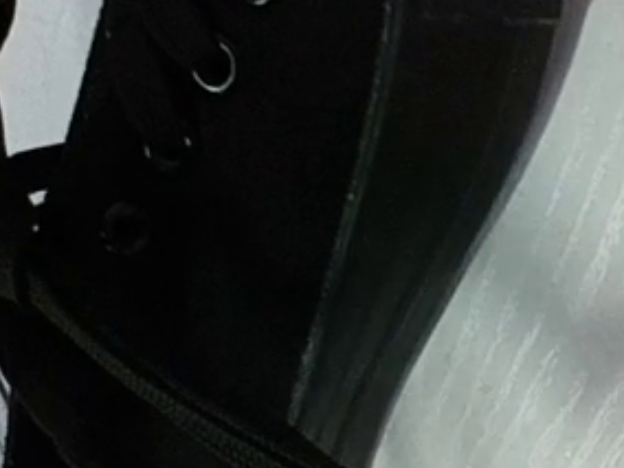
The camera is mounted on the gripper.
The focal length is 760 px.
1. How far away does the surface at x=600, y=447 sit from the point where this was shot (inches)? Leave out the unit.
5
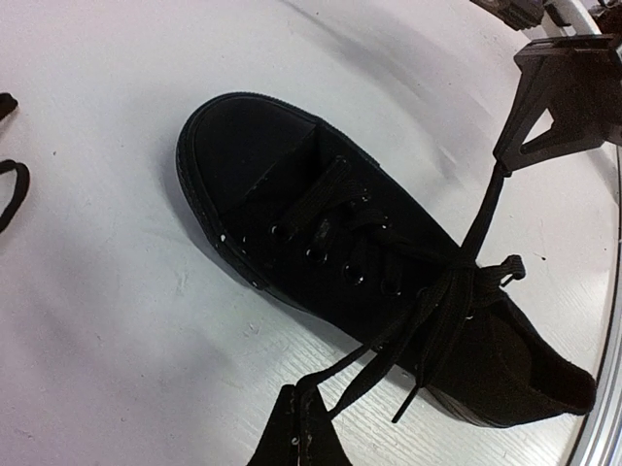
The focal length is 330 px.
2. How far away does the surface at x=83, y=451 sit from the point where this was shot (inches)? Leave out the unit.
4
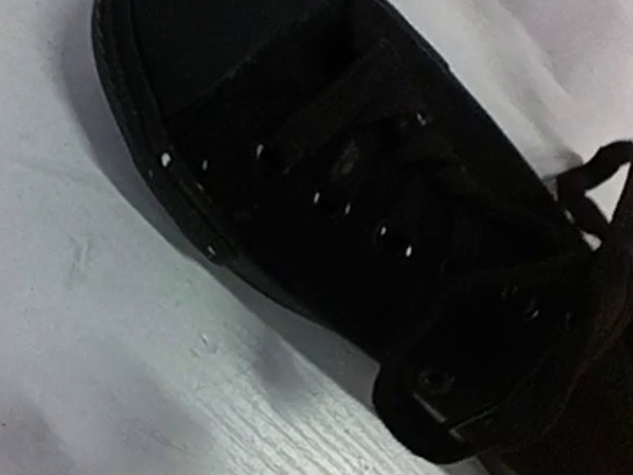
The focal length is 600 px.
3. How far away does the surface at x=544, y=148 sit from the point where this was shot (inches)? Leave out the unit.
8
